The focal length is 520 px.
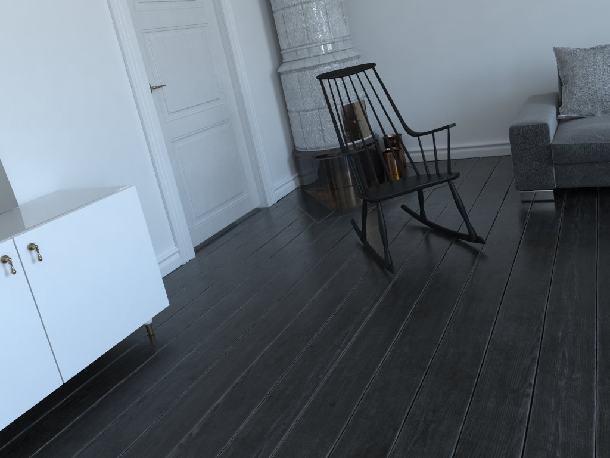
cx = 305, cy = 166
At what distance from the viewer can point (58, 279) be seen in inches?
80.6

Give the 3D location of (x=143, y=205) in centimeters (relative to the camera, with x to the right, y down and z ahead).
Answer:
(-97, 24, 316)

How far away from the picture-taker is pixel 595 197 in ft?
10.0

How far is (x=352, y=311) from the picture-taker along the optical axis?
2.36m

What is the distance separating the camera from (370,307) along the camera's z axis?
92.8 inches

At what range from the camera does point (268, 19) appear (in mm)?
4475

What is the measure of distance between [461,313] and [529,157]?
52.6 inches

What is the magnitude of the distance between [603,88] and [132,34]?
9.43ft

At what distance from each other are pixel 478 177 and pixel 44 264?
295cm

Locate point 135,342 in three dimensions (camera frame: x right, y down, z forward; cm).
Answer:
(-81, 84, 249)

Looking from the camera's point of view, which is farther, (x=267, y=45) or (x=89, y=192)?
(x=89, y=192)

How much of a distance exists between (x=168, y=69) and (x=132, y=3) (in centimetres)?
46

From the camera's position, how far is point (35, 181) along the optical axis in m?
2.58

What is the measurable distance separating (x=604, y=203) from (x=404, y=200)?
4.06 ft

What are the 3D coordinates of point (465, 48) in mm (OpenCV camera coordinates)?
(1286, -943, 4204)

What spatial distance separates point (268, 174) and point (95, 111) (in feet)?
5.44

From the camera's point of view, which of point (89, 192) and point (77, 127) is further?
point (89, 192)

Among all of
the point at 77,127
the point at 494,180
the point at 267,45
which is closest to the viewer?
the point at 77,127

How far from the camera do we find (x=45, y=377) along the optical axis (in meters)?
1.98

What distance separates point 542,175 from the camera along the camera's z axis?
310 cm

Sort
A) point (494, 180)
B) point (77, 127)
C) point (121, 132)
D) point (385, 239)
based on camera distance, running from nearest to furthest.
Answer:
1. point (385, 239)
2. point (77, 127)
3. point (121, 132)
4. point (494, 180)

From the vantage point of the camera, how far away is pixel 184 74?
362cm
